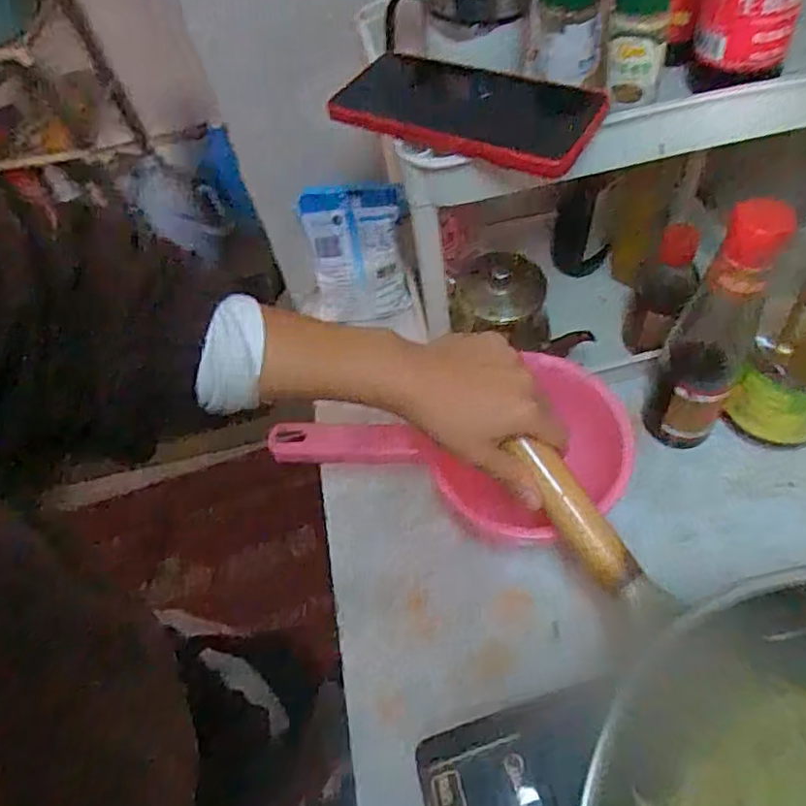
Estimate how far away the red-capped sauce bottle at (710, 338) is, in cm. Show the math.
Edge pixels: (776, 200), (663, 444)
Physical span ≈ 20.7 cm
Span in the image = √((776 - 663)² + (444 - 200)²) = 269 px
Focal length ≈ 610 px
Distance = focal length × physical span / span in the image = 610 × 20.7 / 269 = 46.9 cm
